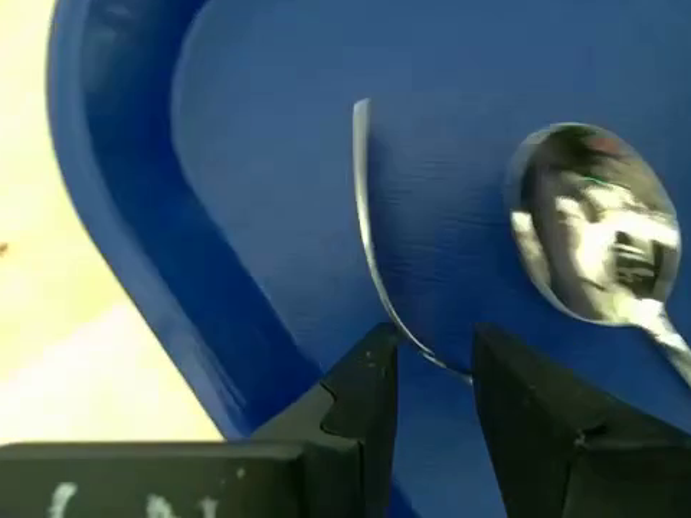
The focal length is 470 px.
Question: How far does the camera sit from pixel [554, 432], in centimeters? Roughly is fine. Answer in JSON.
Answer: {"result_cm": 6}

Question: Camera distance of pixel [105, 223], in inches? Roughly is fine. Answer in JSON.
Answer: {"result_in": 5}

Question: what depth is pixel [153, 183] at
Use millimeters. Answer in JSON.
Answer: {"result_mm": 128}

